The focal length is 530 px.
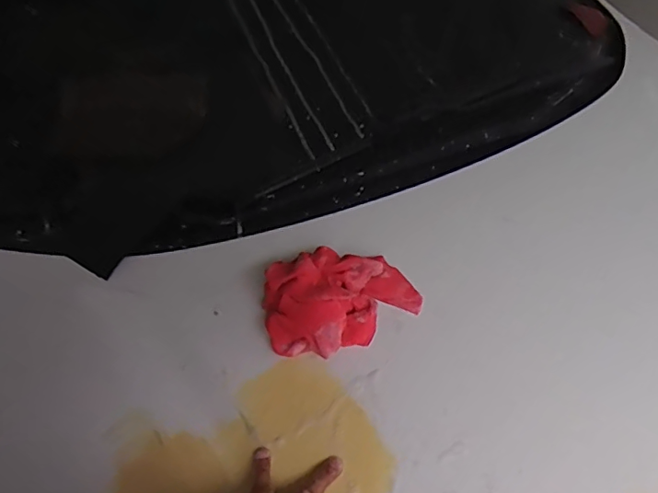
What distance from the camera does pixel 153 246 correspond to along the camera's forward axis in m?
0.780

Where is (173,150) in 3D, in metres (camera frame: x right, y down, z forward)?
(-0.215, -0.134, 0.758)

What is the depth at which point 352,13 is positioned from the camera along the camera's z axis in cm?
102.4

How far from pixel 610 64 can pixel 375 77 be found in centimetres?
53.3

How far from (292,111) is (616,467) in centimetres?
67.7

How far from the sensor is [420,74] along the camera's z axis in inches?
37.46

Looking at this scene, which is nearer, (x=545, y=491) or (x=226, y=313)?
(x=545, y=491)

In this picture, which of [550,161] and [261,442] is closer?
[261,442]

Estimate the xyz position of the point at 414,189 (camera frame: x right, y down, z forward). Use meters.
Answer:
(0.122, -0.082, 0.752)

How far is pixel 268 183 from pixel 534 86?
1.787ft

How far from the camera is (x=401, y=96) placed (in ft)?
2.964

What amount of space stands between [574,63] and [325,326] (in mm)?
813

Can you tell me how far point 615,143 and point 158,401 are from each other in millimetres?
817

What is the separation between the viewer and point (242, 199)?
79.2cm

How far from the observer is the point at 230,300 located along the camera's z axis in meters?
0.641

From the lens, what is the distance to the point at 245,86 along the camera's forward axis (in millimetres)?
858

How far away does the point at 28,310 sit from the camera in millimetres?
800

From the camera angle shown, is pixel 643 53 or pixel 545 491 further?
pixel 643 53

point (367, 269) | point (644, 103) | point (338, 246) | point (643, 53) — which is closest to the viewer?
point (367, 269)

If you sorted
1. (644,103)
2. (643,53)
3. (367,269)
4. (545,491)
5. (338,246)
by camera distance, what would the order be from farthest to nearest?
(643,53)
(644,103)
(338,246)
(367,269)
(545,491)

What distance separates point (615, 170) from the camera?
865 mm

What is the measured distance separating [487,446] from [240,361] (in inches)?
11.81

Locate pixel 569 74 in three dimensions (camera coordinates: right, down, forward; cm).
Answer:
(47.3, -34.0, 101.4)
